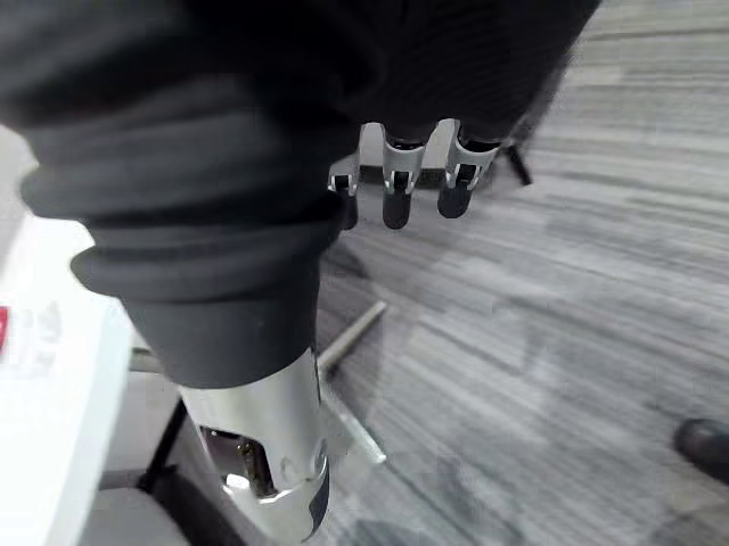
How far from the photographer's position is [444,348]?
70.0 centimetres

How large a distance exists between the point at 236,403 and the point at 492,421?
0.645m

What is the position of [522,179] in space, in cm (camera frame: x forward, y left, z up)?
(69.8, -34.0, 21.4)

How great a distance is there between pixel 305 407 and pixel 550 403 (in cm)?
62.0

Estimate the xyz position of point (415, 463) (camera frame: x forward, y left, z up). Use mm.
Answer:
(671, -118, -351)

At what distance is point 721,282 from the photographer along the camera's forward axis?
1.586 feet

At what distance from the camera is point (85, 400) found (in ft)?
0.762

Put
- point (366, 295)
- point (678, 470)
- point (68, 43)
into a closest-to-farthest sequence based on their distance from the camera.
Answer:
1. point (68, 43)
2. point (678, 470)
3. point (366, 295)

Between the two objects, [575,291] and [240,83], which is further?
[575,291]

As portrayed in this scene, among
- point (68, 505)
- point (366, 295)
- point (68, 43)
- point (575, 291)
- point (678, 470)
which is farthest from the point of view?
point (366, 295)

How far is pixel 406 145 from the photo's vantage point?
0.115 metres

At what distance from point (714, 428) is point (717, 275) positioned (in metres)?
0.214

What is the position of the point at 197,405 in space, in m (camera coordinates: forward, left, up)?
(0.067, 0.030, -0.024)

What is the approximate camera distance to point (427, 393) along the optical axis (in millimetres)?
696

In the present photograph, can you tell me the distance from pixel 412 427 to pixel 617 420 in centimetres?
34.3

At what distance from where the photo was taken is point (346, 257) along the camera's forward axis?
94.7cm

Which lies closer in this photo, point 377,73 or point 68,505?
point 377,73

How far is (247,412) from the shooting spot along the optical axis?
0.066m

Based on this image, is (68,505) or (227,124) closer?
(227,124)

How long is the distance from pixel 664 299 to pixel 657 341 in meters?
0.066

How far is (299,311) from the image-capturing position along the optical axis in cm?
6.5

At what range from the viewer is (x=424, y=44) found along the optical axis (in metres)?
0.053

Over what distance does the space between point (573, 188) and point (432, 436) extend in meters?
0.539
